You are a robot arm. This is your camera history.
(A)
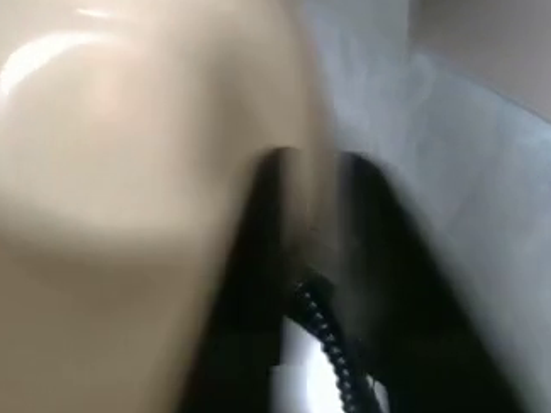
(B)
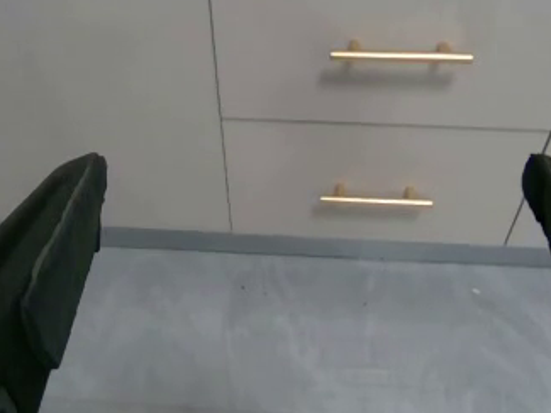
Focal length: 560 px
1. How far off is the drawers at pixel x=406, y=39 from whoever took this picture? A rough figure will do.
625 mm
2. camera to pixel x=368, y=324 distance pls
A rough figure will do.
809 mm
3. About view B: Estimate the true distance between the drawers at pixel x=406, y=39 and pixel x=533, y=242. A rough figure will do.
444 mm
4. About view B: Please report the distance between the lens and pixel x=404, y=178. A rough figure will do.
788 mm
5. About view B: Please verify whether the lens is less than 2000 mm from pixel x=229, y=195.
Yes
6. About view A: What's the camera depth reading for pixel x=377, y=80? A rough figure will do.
627 mm
